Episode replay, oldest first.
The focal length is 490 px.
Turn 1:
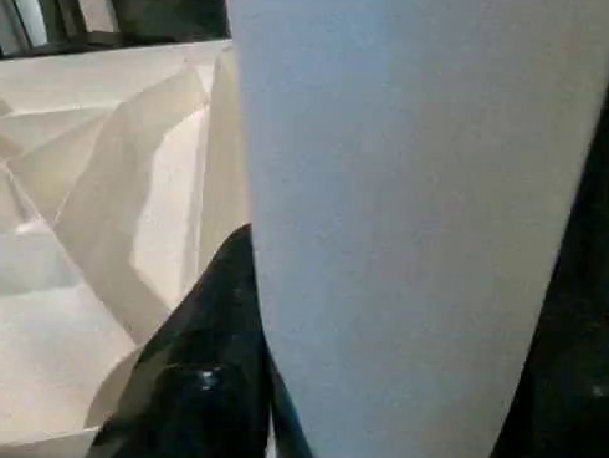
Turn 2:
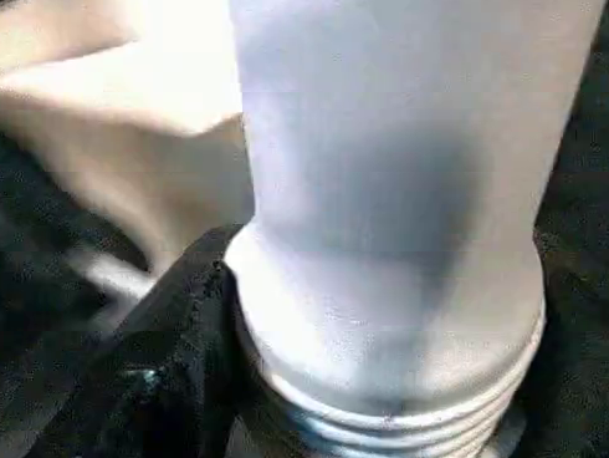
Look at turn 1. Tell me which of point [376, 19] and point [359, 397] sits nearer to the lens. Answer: Point [376, 19].
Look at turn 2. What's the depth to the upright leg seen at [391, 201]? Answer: Approx. 0.055m.
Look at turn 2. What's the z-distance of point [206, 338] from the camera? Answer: Approx. 0.074m.
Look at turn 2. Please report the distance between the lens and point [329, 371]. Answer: Approx. 0.071m.
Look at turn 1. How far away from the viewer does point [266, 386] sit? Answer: Approx. 0.074m.
